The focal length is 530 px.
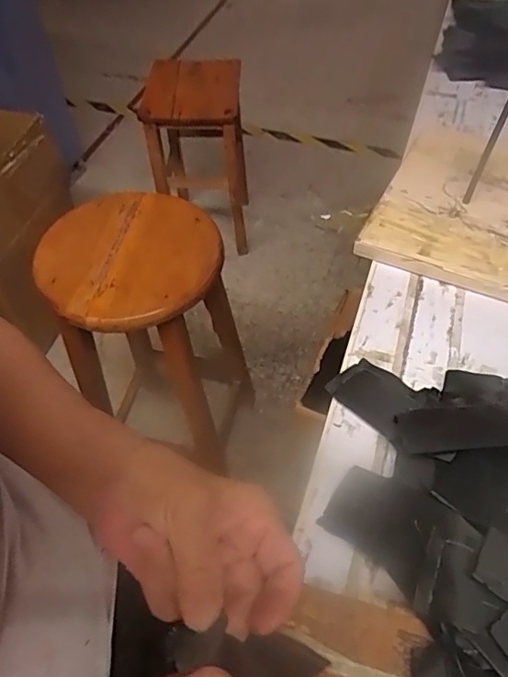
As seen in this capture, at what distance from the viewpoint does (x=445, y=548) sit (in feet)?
1.019

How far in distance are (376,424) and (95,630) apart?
0.795ft

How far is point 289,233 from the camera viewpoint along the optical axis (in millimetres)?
1800

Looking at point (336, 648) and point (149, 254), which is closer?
point (336, 648)

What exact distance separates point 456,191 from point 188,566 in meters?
0.509

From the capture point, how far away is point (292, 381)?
1.379m

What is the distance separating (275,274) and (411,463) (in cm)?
133.4

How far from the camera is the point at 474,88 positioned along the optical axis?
0.784 m

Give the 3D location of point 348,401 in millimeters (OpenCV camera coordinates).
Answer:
(78, 52, 430)

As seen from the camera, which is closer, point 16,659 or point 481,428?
point 16,659

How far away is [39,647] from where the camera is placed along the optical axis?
0.297 m

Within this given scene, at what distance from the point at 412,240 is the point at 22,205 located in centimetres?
113.8

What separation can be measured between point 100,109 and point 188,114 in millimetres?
1261

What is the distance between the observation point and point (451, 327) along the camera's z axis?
0.488 m

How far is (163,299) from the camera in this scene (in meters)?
0.756

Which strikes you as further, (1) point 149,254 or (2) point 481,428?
(1) point 149,254

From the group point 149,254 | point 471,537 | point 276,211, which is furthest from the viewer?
point 276,211

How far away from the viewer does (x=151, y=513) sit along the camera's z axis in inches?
9.43

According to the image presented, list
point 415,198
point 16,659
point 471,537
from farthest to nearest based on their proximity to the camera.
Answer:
point 415,198
point 471,537
point 16,659

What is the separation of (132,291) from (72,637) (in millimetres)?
518

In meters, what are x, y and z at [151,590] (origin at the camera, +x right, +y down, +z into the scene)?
(-0.049, 0.120, 0.250)

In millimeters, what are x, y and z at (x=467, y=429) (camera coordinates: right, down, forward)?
(158, 67, 386)

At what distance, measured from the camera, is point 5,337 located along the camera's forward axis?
1.154ft
